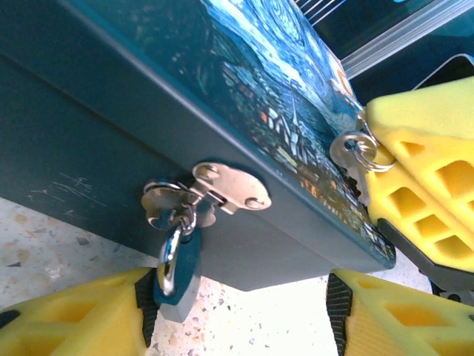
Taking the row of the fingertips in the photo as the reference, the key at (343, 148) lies above it.
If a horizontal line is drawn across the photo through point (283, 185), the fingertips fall below it.
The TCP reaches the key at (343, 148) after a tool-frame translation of 33mm to the right, 38mm up and 21mm forward.
